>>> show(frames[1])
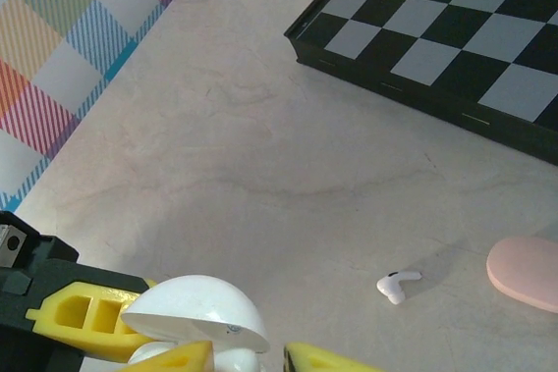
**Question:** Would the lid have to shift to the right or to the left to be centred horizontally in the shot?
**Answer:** Right

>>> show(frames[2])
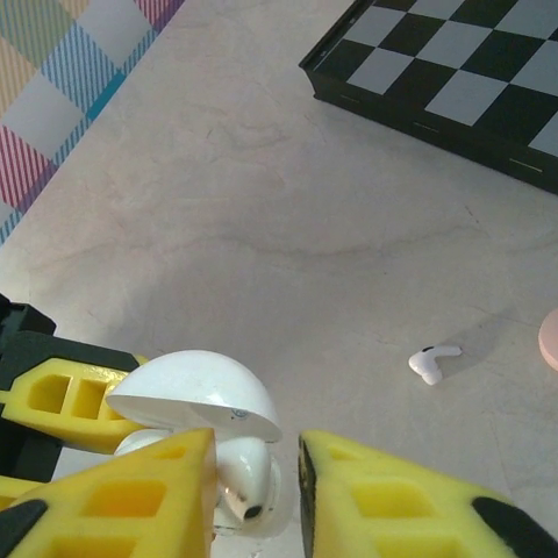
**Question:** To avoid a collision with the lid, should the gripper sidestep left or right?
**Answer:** Right

